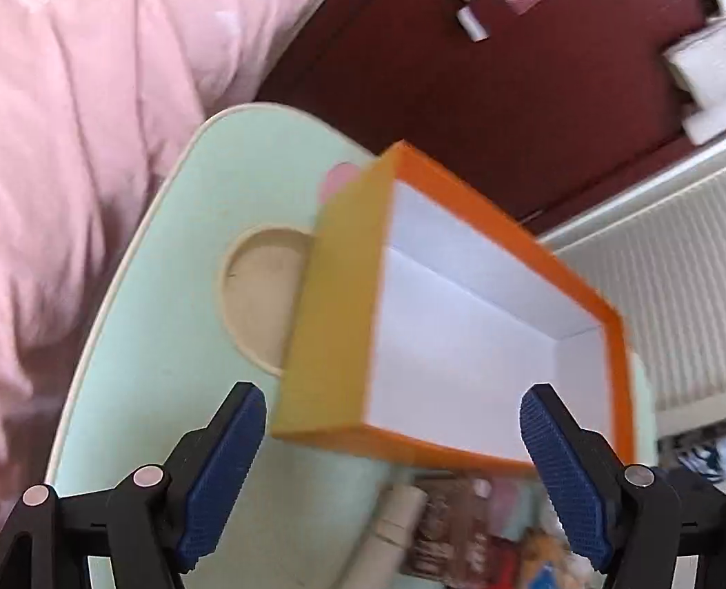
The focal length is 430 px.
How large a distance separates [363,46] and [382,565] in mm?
851

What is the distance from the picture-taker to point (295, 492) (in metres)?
0.17

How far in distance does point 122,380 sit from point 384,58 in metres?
0.81

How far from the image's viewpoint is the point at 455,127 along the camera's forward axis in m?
0.86

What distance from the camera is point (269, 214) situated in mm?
212

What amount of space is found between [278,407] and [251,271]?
2.62 inches

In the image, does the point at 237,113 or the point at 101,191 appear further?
the point at 101,191

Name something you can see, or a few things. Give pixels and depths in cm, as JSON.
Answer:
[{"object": "table", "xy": [152, 370], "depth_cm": 15.3}]

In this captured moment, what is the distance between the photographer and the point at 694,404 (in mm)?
569

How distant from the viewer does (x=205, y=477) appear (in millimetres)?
73

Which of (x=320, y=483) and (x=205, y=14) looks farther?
(x=205, y=14)

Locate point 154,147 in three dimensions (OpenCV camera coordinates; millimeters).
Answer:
(-166, -113, 290)

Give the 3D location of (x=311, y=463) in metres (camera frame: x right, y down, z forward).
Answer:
(-0.024, 0.076, 0.180)

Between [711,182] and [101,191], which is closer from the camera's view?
[101,191]

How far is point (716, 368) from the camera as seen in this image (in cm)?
55.9

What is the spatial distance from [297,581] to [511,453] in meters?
0.17

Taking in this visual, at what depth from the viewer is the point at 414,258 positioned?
10.16 inches

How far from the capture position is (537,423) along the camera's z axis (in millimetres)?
96
